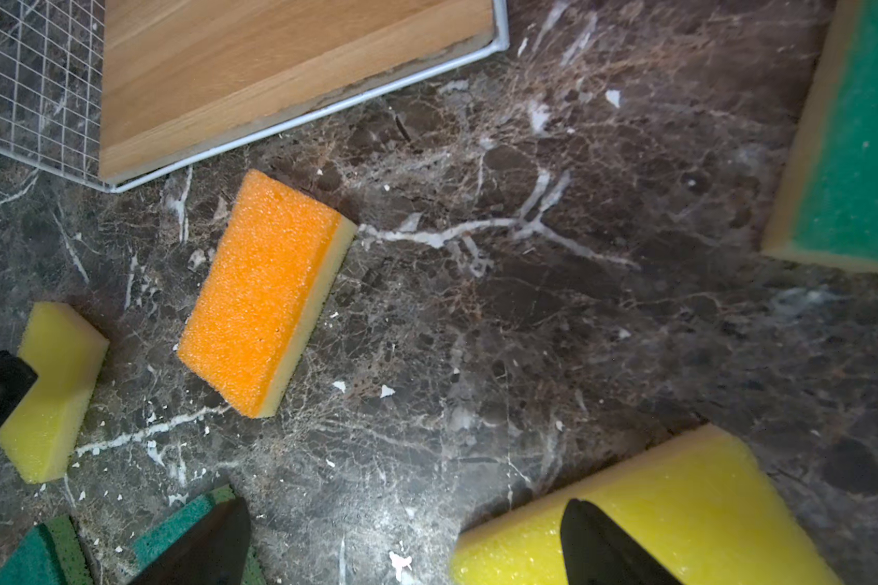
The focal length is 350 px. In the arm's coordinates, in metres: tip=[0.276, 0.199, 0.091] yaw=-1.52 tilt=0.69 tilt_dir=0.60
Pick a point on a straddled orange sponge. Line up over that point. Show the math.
Straddled orange sponge: pixel (287, 238)
Going straight down, the gripper lands at: (465, 451)
Offset right in the picture ~ -0.089 m
Offset up in the picture ~ 0.103 m
Picture right, in the arm's axes = (cos(yaw), sin(yaw)) = (cos(-1.52), sin(-1.52)) = (0.051, -0.999)
Picture up, in the arm's axes = (-sin(yaw), cos(yaw)) = (0.999, 0.051)
Move = offset right * picture right + offset up * picture up = -0.089 * (0.051, -0.999) + 0.103 * (0.999, 0.051) = (0.098, 0.094) m
Goal = tip + move = (0.276, 0.199) + (0.098, 0.094) = (0.374, 0.293) m
Distance to move = sqrt(0.098**2 + 0.094**2) = 0.136 m
Lined up to begin with (within 0.02 m)? 0.136 >= 0.02, so no
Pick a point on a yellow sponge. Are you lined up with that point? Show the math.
Yellow sponge: pixel (62, 348)
Going straight down, the gripper lands at: (465, 451)
Offset right in the picture ~ -0.296 m
Offset up in the picture ~ 0.050 m
Picture right, in the arm's axes = (cos(yaw), sin(yaw)) = (cos(-1.52), sin(-1.52)) = (0.051, -0.999)
Picture up, in the arm's axes = (-sin(yaw), cos(yaw)) = (0.999, 0.051)
Move = offset right * picture right + offset up * picture up = -0.296 * (0.051, -0.999) + 0.050 * (0.999, 0.051) = (0.035, 0.298) m
Goal = tip + move = (0.276, 0.199) + (0.035, 0.298) = (0.311, 0.497) m
Distance to move = sqrt(0.035**2 + 0.298**2) = 0.300 m
Lined up (within 0.02 m)? 0.300 >= 0.02, so no
